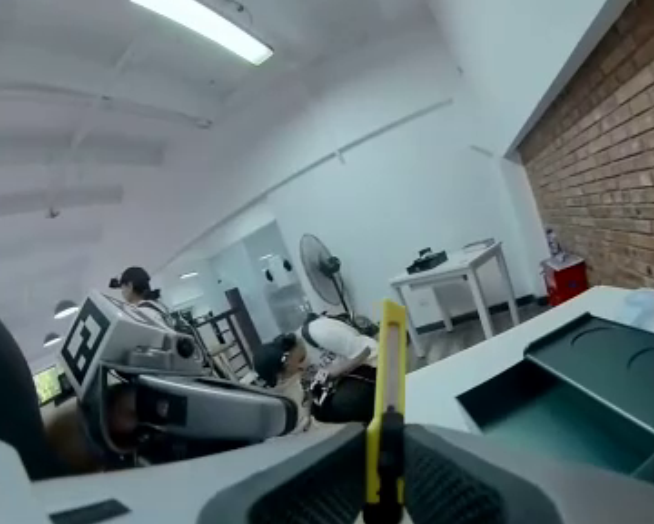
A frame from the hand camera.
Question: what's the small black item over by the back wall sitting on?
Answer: it's on top of a small white table.

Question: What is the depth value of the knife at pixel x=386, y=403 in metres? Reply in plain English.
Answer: Seen from the camera, the knife at pixel x=386, y=403 lies at a depth of 0.10m.

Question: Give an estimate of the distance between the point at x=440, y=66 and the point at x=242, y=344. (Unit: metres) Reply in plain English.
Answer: Measured in 3D, the distance from the point at x=440, y=66 to the point at x=242, y=344 is 3.99m.

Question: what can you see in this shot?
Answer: there's a yellow and black utility knife in the gripper, a dark green box, a standing fan, a white table, a red cabinet, a brick wall and a couple of people wearing dark caps.

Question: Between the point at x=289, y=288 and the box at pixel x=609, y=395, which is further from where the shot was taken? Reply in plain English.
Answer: Between the point at x=289, y=288 and the box at pixel x=609, y=395, the one that lies farther from the camera is the point at x=289, y=288.

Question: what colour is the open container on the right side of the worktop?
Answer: dark green

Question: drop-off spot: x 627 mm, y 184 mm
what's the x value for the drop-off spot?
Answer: the drop-off spot's x value is 627 mm.

